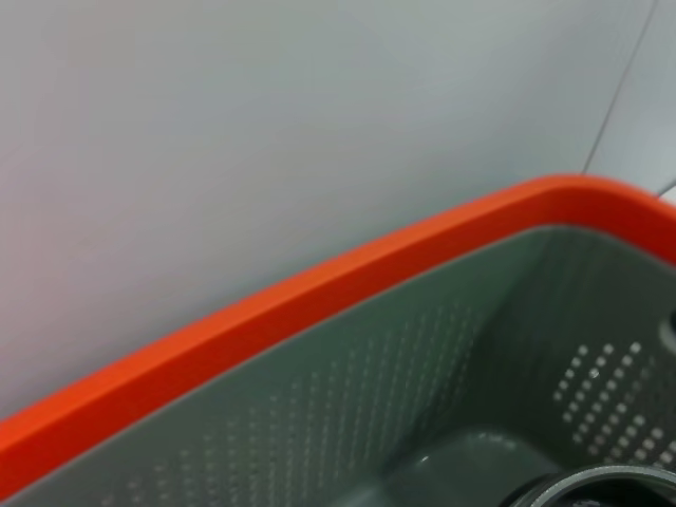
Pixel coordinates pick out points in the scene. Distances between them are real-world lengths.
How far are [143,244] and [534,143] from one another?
0.789ft

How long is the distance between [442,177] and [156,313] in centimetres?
15.8

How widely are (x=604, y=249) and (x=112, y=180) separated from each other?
217 mm

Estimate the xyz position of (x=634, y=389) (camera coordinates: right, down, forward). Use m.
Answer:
(0.151, 0.066, 0.324)

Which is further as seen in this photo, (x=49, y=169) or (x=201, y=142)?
(x=201, y=142)

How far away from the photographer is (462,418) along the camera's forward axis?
0.385m

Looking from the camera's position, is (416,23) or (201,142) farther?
(416,23)

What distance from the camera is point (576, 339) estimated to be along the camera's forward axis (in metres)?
0.332

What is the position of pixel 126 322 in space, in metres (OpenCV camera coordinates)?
(-0.076, 0.024, 0.241)

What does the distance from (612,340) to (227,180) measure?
0.208 metres

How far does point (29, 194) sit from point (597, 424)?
0.301m

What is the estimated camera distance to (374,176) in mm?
288

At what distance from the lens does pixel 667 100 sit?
0.470 meters

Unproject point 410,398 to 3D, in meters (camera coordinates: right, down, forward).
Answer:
(0.041, 0.073, 0.334)

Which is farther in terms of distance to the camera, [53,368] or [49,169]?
[53,368]

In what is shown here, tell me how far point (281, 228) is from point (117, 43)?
0.109 m

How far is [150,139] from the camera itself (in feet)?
0.658

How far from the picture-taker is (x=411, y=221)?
13.03 inches

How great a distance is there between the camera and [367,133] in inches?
10.51

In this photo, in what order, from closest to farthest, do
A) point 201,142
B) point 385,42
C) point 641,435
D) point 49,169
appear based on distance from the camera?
point 49,169
point 201,142
point 385,42
point 641,435

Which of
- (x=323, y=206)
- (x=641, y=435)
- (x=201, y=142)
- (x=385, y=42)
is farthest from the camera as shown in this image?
(x=641, y=435)

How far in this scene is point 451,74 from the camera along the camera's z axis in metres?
0.280

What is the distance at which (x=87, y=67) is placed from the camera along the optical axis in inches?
6.85
